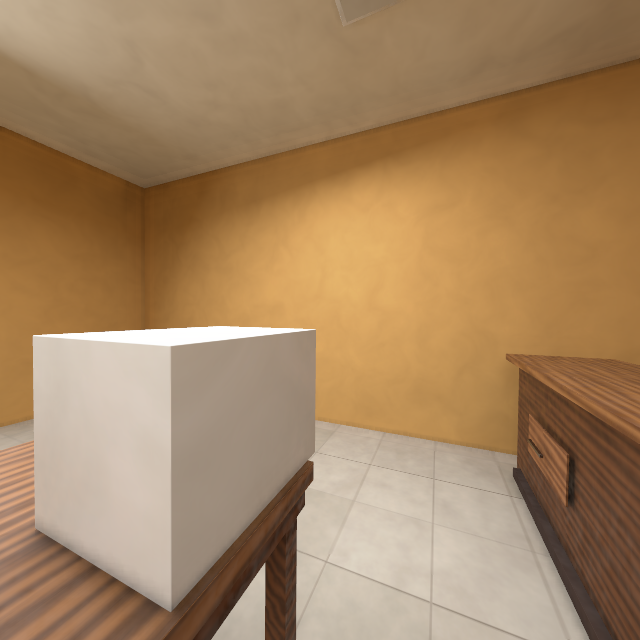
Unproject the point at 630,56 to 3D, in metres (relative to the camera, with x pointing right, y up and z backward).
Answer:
(2.417, 2.052, -2.131)

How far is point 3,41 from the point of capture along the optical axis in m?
2.054

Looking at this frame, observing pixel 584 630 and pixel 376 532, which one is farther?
pixel 376 532

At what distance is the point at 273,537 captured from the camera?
0.680 meters

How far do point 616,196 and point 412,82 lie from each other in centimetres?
192.5

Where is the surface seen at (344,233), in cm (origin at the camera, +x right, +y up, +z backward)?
(27.9, 98.6, -311.9)

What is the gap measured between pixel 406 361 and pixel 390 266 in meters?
1.020

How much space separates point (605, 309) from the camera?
224.6 cm

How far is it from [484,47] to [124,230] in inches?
187.84

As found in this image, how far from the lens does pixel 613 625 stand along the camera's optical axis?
1.026 m

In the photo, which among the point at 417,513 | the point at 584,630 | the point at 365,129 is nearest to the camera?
the point at 584,630

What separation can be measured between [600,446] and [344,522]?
4.432 feet

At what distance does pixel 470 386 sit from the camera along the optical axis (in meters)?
2.640

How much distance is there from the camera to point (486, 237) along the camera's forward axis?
2570 millimetres

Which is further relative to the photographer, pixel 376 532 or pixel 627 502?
pixel 376 532

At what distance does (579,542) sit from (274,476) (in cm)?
157.9

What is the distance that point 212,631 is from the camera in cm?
49.6

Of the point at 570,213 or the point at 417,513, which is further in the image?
the point at 570,213

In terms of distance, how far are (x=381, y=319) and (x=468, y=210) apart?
4.382 ft

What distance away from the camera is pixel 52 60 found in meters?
2.205

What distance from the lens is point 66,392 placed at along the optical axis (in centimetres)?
53.6

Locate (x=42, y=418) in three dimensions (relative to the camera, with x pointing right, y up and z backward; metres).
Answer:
(-0.582, -0.207, -0.574)

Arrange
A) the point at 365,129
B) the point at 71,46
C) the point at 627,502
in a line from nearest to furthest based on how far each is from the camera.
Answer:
the point at 627,502 → the point at 71,46 → the point at 365,129
